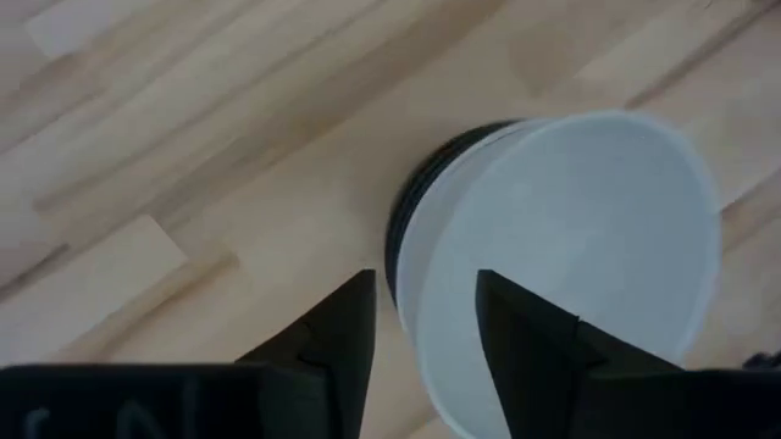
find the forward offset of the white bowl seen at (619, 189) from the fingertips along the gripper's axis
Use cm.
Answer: About 8.9 cm.
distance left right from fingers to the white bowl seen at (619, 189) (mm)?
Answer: 99 mm right.
